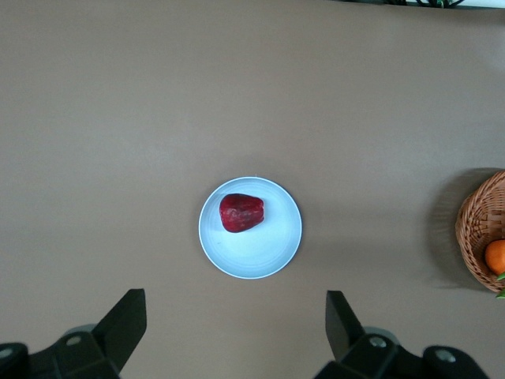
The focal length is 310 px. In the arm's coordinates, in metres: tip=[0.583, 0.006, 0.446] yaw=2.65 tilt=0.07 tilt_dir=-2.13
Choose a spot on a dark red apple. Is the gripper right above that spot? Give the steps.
Dark red apple: at (241, 211)
Spot straight below the gripper: (248, 224)
Gap right in the picture ≈ -0.013 m
Gap up in the picture ≈ 0.025 m
Picture right, in the arm's axes = (cos(yaw), sin(yaw)) = (cos(2.65), sin(2.65)) = (-0.882, 0.472)
Picture up, in the arm's axes = (-sin(yaw), cos(yaw)) = (-0.472, -0.882)
Move = gap right * picture right + gap up * picture up = -0.013 * (-0.882, 0.472) + 0.025 * (-0.472, -0.882) = (0.000, -0.028) m
Goal = tip + move = (0.583, 0.006) + (0.000, -0.028) = (0.583, -0.022) m
Distance to move = sqrt(0.000^2 + (-0.028)^2) = 0.028 m
Lined up (within 0.02 m)? 0.028 >= 0.02, so no
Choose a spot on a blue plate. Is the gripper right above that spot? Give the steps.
Blue plate: at (255, 253)
Spot straight below the gripper: (248, 224)
Gap right in the picture ≈ 0.010 m
Gap up in the picture ≈ -0.065 m
Picture right, in the arm's axes = (cos(yaw), sin(yaw)) = (cos(2.65), sin(2.65)) = (-0.882, 0.472)
Picture up, in the arm's axes = (-sin(yaw), cos(yaw)) = (-0.472, -0.882)
Move = gap right * picture right + gap up * picture up = 0.010 * (-0.882, 0.472) + (-0.065) * (-0.472, -0.882) = (0.022, 0.062) m
Goal = tip + move = (0.583, 0.006) + (0.022, 0.062) = (0.605, 0.068) m
Distance to move = sqrt(0.022^2 + 0.062^2) = 0.066 m
Lined up (within 0.02 m)? 0.066 >= 0.02, so no
